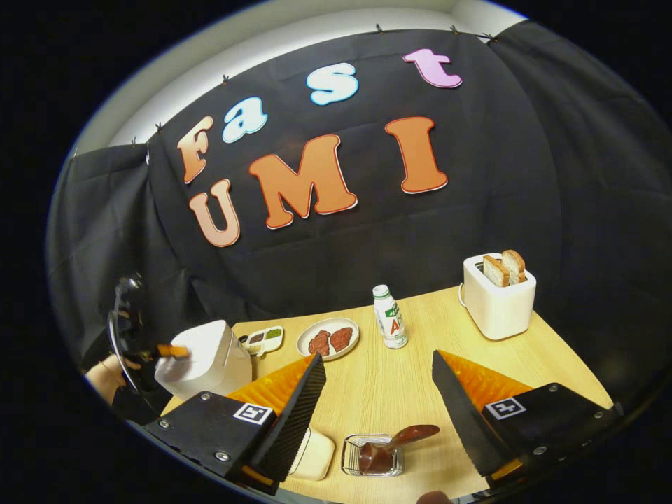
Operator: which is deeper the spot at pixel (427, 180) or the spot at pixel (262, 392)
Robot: Of the spot at pixel (427, 180) and the spot at pixel (262, 392), the one sitting further away is the spot at pixel (427, 180).
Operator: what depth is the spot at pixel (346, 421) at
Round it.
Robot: The distance from the camera to the spot at pixel (346, 421) is 31 cm.
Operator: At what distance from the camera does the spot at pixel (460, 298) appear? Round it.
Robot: The spot at pixel (460, 298) lies at roughly 58 cm from the camera.
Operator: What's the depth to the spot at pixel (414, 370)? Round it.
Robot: The spot at pixel (414, 370) appears at a camera distance of 40 cm.
